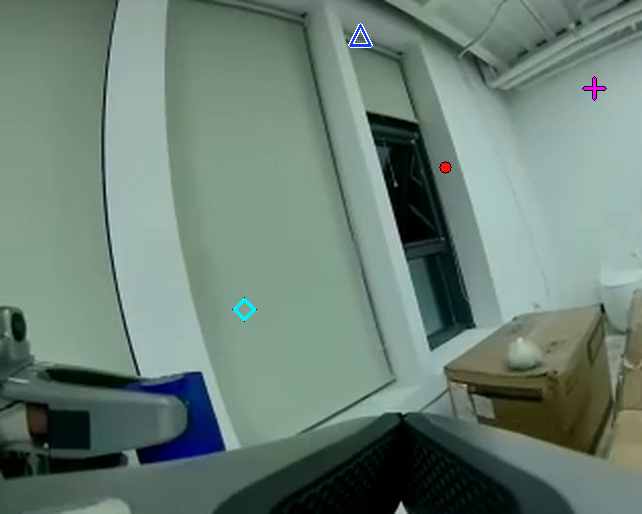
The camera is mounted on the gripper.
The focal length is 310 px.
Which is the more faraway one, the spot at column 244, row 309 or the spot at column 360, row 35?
the spot at column 360, row 35

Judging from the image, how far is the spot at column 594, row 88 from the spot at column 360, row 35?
~2.18 metres

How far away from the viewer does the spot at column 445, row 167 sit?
~1.94 metres

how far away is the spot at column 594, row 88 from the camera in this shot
~1.93 metres

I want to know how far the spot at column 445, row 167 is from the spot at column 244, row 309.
~1.58 metres

